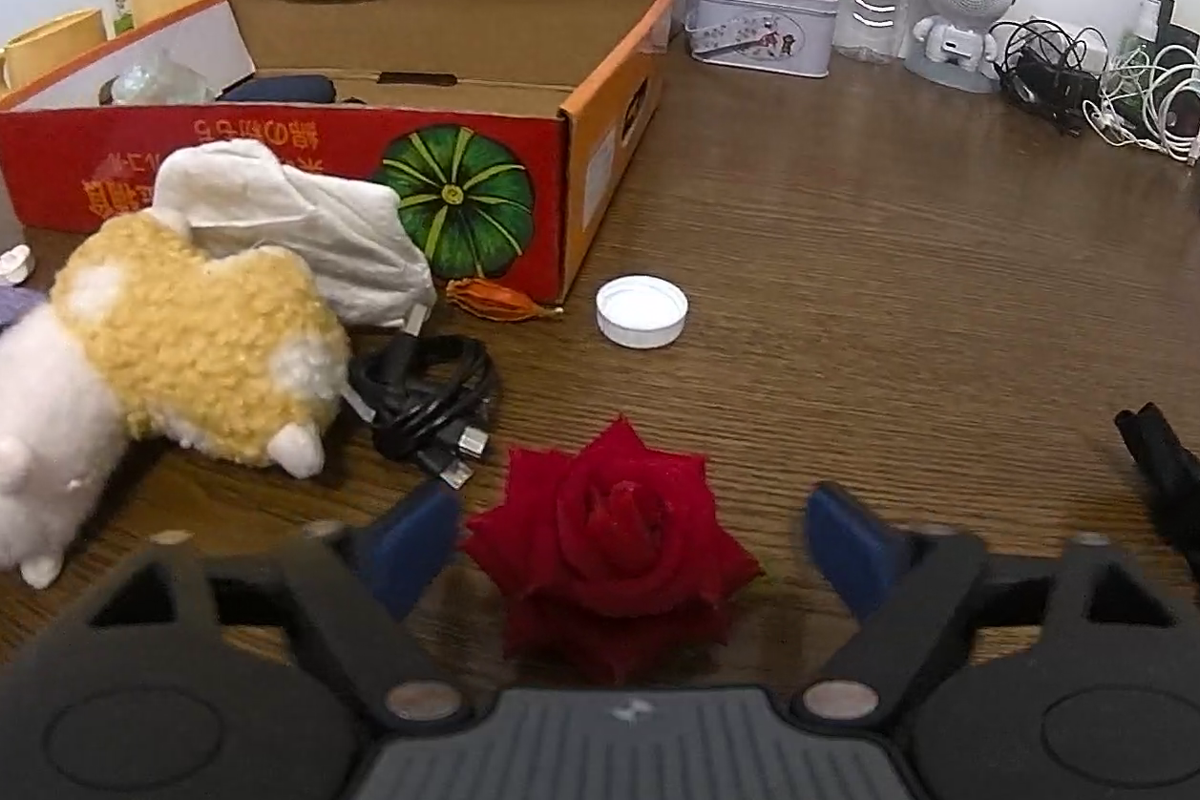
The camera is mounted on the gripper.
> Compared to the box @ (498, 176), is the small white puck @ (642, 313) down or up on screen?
down
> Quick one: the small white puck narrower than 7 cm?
yes
